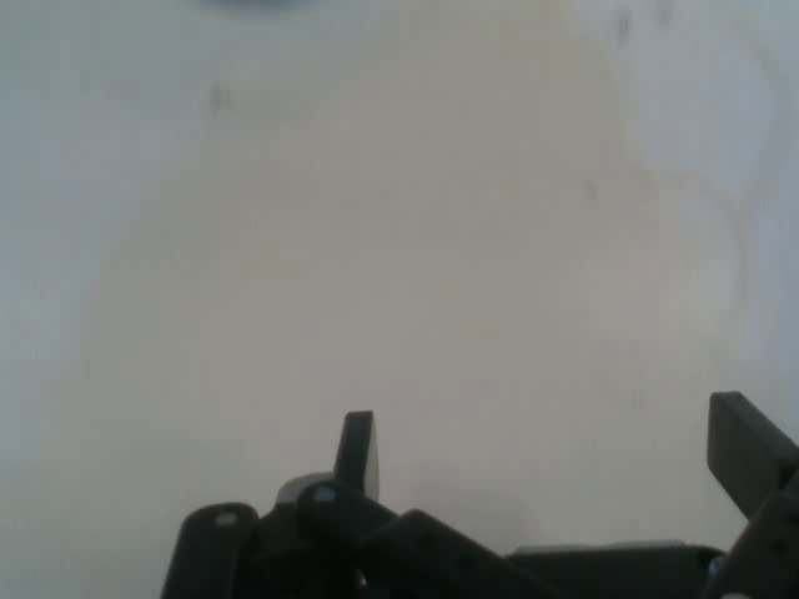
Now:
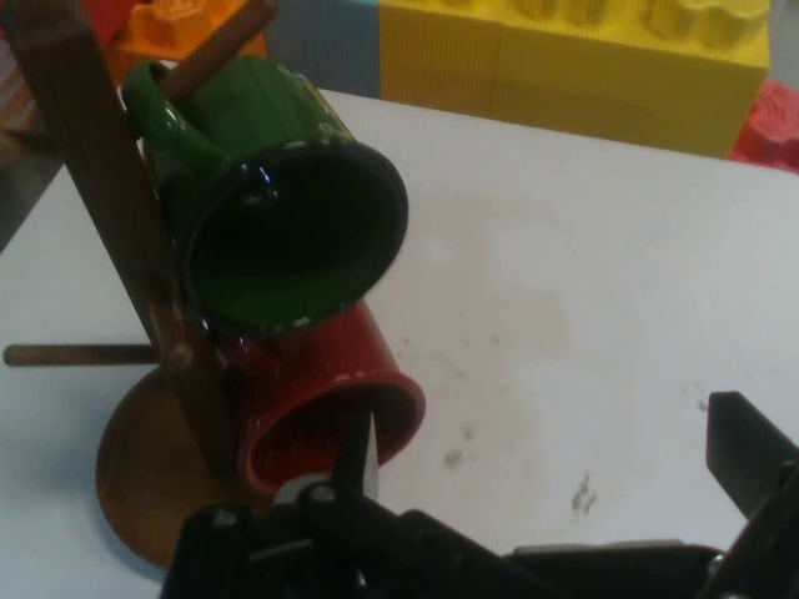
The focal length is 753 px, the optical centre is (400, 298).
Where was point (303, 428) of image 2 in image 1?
out of view
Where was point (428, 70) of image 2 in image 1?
out of view
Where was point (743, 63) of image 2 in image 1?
out of view
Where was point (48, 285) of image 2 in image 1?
out of view
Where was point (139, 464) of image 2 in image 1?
out of view
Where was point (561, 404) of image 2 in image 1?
out of view
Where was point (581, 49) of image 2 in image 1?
out of view
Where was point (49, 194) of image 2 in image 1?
out of view
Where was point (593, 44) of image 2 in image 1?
out of view
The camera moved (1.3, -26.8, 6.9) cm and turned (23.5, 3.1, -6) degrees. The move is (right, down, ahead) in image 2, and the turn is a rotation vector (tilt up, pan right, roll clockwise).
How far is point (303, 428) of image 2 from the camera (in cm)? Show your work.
Same point in image 1: out of view, so can't triangulate
Estimated depth ≈ 42.4 cm
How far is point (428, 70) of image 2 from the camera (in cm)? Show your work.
Same point in image 1: out of view, so can't triangulate
Estimated depth ≈ 94.3 cm
